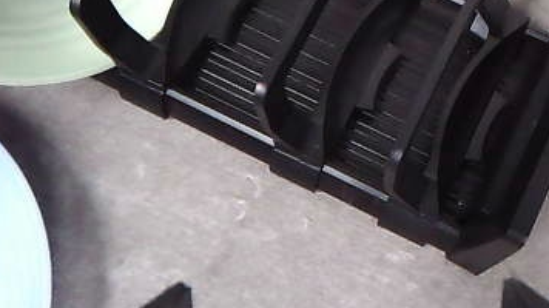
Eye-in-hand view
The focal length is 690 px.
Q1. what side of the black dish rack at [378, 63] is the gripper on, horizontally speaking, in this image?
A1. left

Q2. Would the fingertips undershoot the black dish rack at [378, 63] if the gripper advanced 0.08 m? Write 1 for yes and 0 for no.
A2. 1

